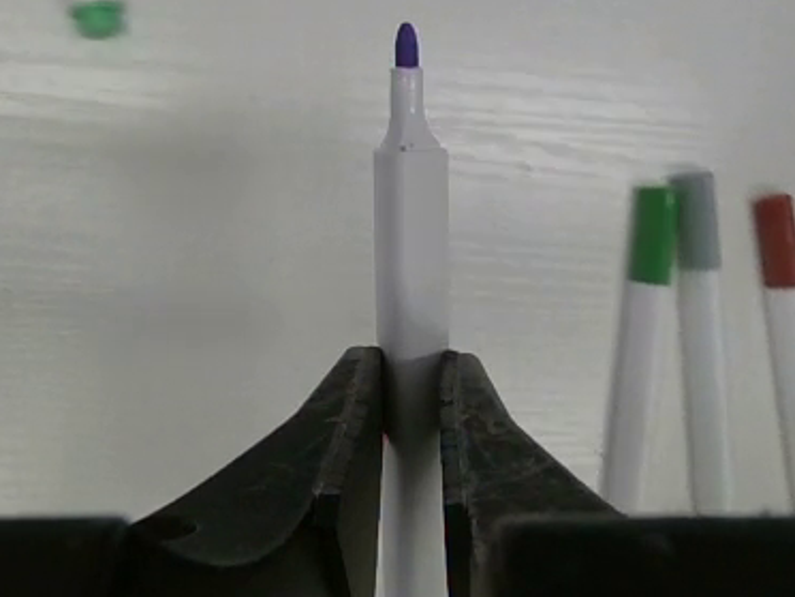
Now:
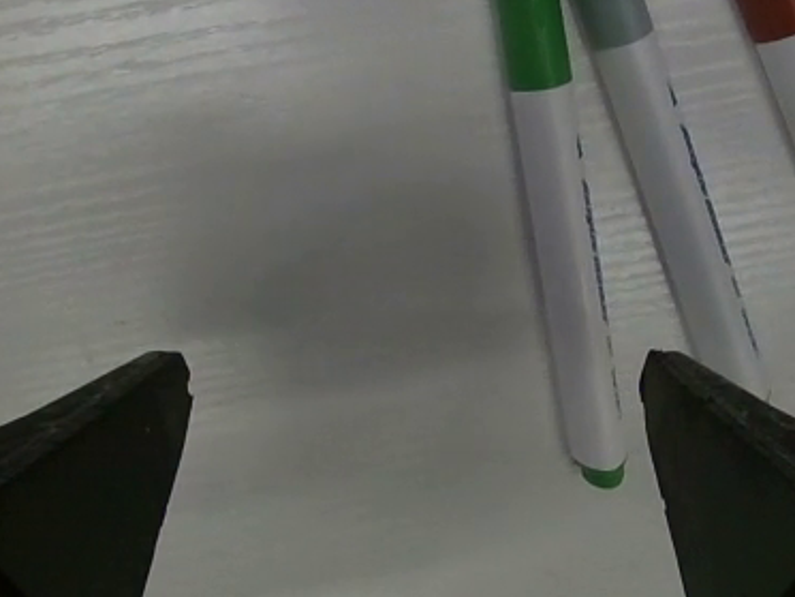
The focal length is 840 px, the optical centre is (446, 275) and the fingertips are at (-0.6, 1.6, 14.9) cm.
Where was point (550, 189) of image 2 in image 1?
[643, 347]
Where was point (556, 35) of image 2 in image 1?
[668, 255]
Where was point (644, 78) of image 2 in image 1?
[711, 295]
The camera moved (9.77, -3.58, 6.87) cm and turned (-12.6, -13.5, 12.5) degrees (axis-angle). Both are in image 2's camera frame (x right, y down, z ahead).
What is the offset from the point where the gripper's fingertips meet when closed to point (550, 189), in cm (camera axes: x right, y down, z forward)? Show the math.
Match in image 1: (643, 347)
Lens distortion: small
With the camera's turn undone = (643, 347) rotated by (12.6, 13.5, -12.5) degrees = (863, 88)
Disparity in x = 863 − 550 = 313 px
Pixels from centre = 863 − 446 = 417 px
Depth = (focal length × move right − pixels from centre × move ahead) / disparity = (840 × 9.77 − 417 × 6.87) / 313 = (8206.8 − 2864.79) / 313 = 5342.01 / 313 = 17.1 cm
Right of the camera = (x − centre x) × depth / focal length = (550 − 446) × 17.1 / 840 = 2.1 cm
Down from the camera = (y − centre y) × depth / focal length = (189 − 275) × 17.1 / 840 = -1.8 cm
Offset = (right, down, depth) − fingertips = (2.1, -1.8, 17.1) − (-0.6, 1.6, 14.9) = (2.7, -3.4, 2.2) cm
Between the fingers? no
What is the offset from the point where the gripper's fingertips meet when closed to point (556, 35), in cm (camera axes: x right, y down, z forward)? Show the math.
Match in image 1: (668, 255)
Lens distortion: small
With the camera's turn undone = (668, 255) rotated by (12.6, 13.5, -12.5) degrees = (878, -24)
Disparity in x = 878 − 556 = 322 px
Pixels from centre = 878 − 446 = 432 px
Depth = (focal length × move right − pixels from centre × move ahead) / disparity = (840 × 9.77 − 432 × 6.87) / 322 = (8206.8 − 2967.84) / 322 = 5238.96 / 322 = 16.3 cm
Right of the camera = (x − centre x) × depth / focal length = (556 − 446) × 16.3 / 840 = 2.1 cm
Down from the camera = (y − centre y) × depth / focal length = (35 − 275) × 16.3 / 840 = -4.7 cm
Offset = (right, down, depth) − fingertips = (2.1, -4.7, 16.3) − (-0.6, 1.6, 14.9) = (2.7, -6.3, 1.4) cm
Between the fingers? no
